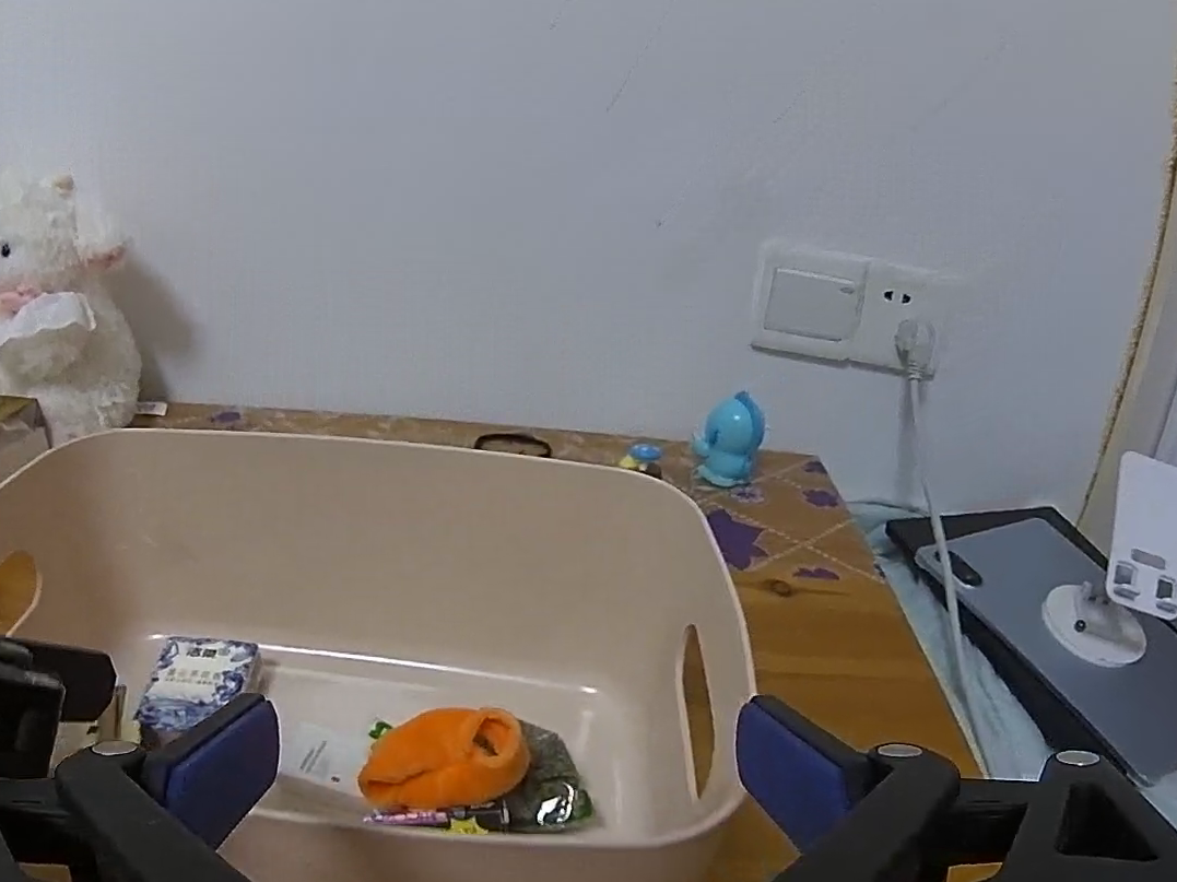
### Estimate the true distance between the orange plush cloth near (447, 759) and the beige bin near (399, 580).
4.6 in

